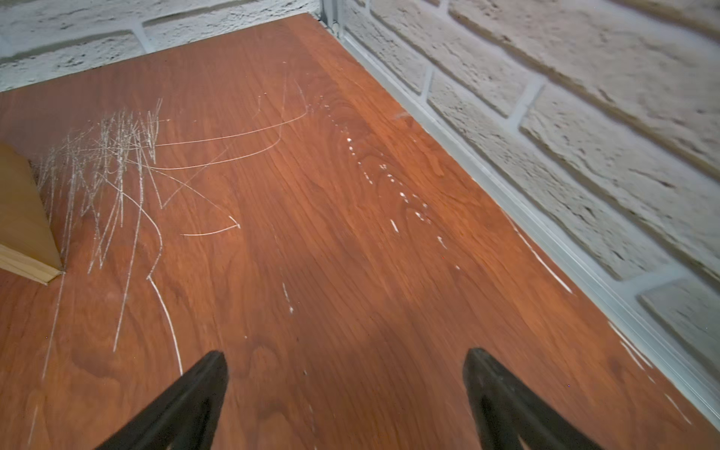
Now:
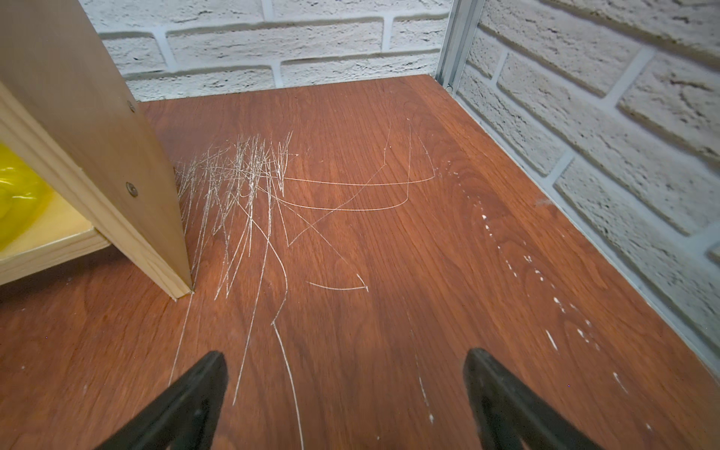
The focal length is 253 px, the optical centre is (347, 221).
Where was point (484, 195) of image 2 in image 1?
[351, 120]
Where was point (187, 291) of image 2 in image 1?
[57, 274]
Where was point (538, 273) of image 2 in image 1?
[390, 177]
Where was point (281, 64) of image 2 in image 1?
[144, 26]
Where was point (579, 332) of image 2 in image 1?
[417, 214]
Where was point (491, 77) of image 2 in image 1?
[364, 4]
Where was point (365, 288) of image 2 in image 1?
[236, 226]
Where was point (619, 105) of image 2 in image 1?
[449, 10]
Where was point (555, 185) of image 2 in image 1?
[427, 100]
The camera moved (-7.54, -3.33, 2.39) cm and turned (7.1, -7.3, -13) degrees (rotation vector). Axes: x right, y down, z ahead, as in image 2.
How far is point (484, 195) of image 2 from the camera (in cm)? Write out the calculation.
In image 1: (351, 120)
Lens distortion: small
Without the rotation = (351, 120) rotated by (-7.1, 7.3, 13) degrees = (401, 160)
Parallax in x = 401 - 484 = -83 px
Pixels from centre = 401 - 347 = 54 px
Depth = (focal length * move right - pixels from centre * move ahead) / parallax = (253 * (-7.54) - 54 * 2.39) / (-83) = (-1907.62 - 129.06) / (-83) = -2036.68 / (-83) = 24.5 cm
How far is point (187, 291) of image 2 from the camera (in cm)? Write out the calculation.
In image 1: (57, 274)
Lens distortion: small
Without the rotation = (57, 274) rotated by (-7.1, 7.3, 13) degrees = (111, 242)
Parallax in x = 111 - 187 = -76 px
Pixels from centre = 111 - 347 = -236 px
Depth = (focal length * move right - pixels from centre * move ahead) / parallax = (253 * (-7.54) - (-236) * 2.39) / (-76) = (-1907.62 - (-564.04)) / (-76) = -1343.58 / (-76) = 17.7 cm
